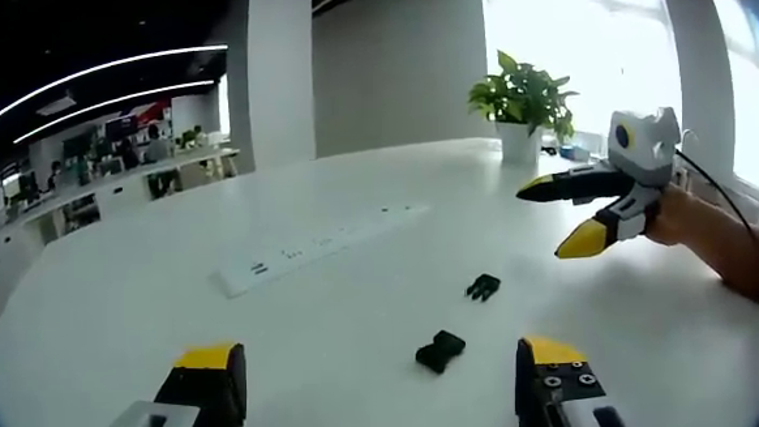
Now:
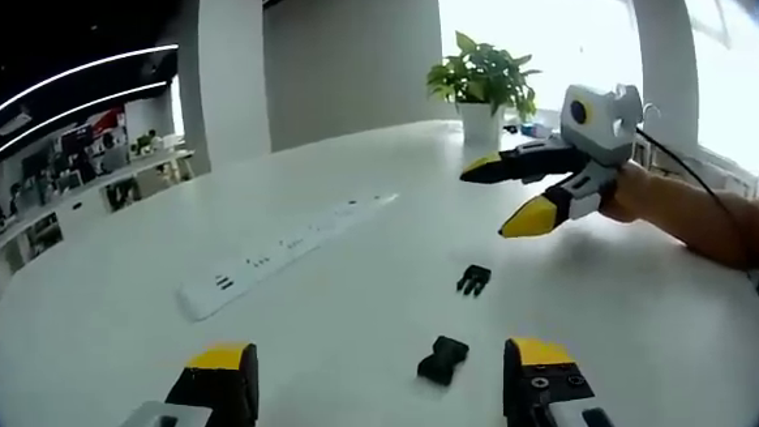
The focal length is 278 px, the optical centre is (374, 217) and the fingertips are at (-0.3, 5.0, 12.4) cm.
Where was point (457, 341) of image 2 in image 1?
[457, 338]
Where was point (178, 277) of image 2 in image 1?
[212, 263]
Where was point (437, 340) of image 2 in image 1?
[439, 333]
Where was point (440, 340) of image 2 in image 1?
[441, 334]
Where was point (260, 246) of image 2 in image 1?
[294, 241]
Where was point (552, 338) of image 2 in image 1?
[567, 340]
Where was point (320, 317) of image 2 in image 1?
[340, 307]
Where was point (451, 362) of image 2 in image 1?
[449, 355]
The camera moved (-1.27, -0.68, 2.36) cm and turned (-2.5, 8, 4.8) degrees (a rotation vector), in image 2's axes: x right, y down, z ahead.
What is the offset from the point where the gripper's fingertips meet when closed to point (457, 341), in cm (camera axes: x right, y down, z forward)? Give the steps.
In image 1: (457, 338)
Lens distortion: large, but it has little effect on this depth
Corrected for the turn = (457, 338) rotated by (2.5, -8, -4.8) degrees = (424, 315)
Shift in x = 424 − 457 = -33 px
Pixels from centre = 424 − 374 = 50 px
Depth = (focal length × move right − pixels from centre × move ahead) ÷ shift = (278 × (-1.27) − 50 × 2.36) ÷ (-33) = (-353.06 − 118) ÷ (-33) = -471.06 ÷ (-33) = 14.3 cm
Right of the camera ≈ 4.8 cm
Down from the camera ≈ 7.1 cm
Offset = (right, down, depth) − fingertips = (4.8, 7.1, 14.3) − (-0.3, 5.0, 12.4) = (5.1, 2.1, 1.9) cm
Between the fingers? no
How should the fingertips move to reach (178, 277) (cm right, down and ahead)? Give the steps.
In image 1: (212, 263)
Lens distortion: too large to triangulate
Estimated depth ≈ 23.0 cm
Right of the camera ≈ -20.3 cm
Down from the camera ≈ 6.1 cm
Offset = (right, down, depth) − fingertips = (-20.3, 6.1, 23.0) − (-0.3, 5.0, 12.4) = (-20.0, 1.1, 10.6) cm
Between the fingers? no
